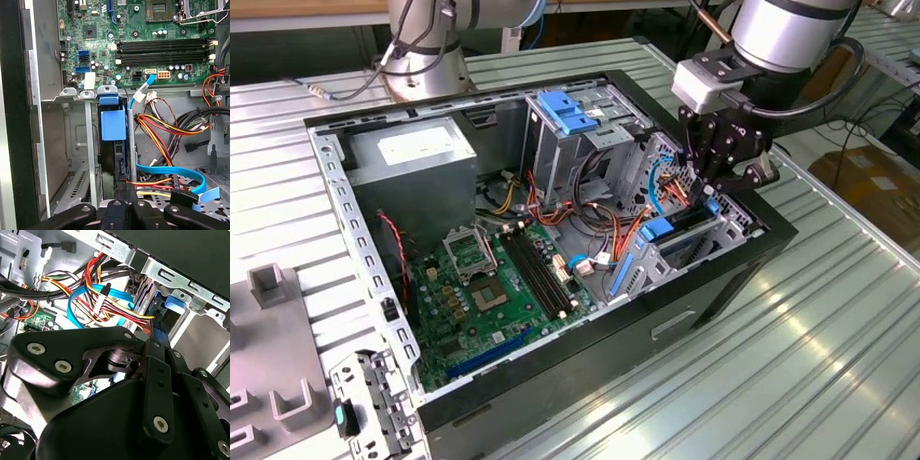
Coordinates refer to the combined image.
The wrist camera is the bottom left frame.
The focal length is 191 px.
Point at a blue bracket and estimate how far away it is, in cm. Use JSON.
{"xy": [172, 302], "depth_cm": 15.2}
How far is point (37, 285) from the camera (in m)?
0.239
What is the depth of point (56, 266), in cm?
28.1
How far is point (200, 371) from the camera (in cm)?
12.2
